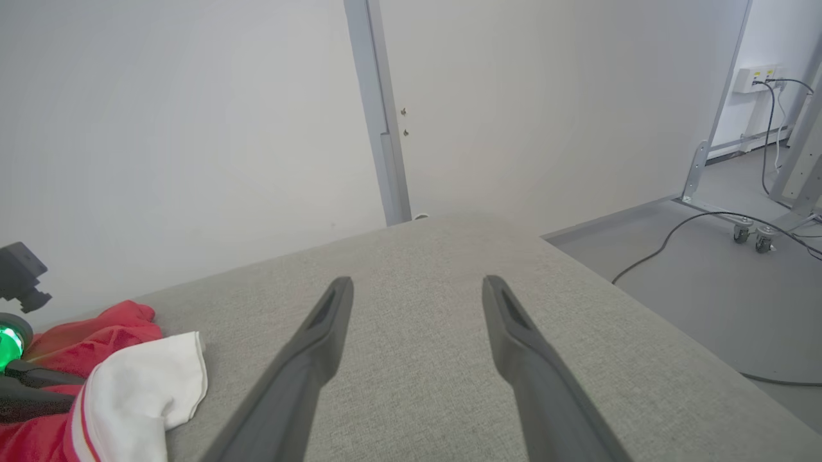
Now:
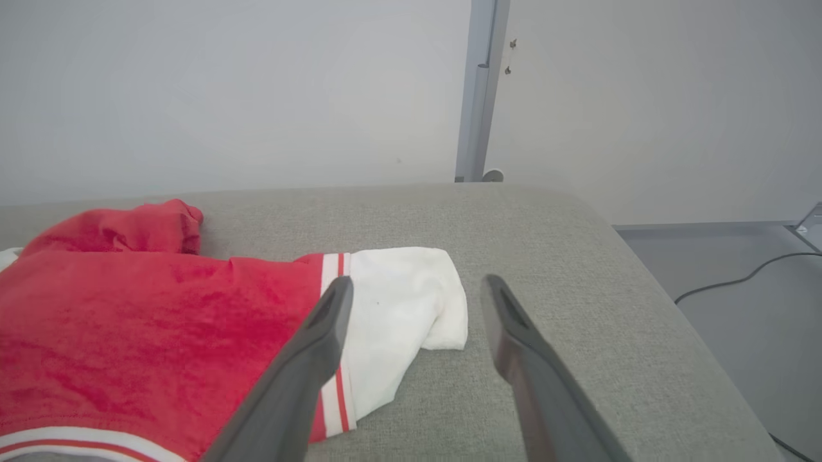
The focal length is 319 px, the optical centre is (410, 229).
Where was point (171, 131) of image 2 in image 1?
[104, 248]
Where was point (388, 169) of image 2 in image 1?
[327, 235]
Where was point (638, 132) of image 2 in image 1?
[526, 156]
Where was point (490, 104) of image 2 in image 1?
[400, 161]
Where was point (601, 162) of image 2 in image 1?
[507, 186]
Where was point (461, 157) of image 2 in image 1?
[390, 209]
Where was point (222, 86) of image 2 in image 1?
[153, 195]
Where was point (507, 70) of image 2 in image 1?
[405, 133]
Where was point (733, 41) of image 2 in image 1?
[567, 73]
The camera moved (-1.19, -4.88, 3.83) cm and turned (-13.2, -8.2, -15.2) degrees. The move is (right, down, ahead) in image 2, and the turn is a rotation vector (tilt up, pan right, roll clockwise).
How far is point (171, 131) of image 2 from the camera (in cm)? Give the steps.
Same point in image 1: (104, 248)
Lens distortion: too large to triangulate
Depth: about 46.2 cm
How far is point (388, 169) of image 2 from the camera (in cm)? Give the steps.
Same point in image 1: (327, 235)
Lens distortion: small
Corrected for the turn = (327, 235) rotated by (13.2, 8.2, 15.2) degrees = (383, 146)
Disparity in y = 146 - 169 = -23 px
Pixels from centre = 146 - 229 = -83 px
Depth = (focal length * move down - pixels from centre * move ahead) / disparity = (319 * (-4.88) - (-83) * 3.83) / (-23) = (-1556.72 - (-317.89)) / (-23) = -1238.83 / (-23) = 53.9 cm
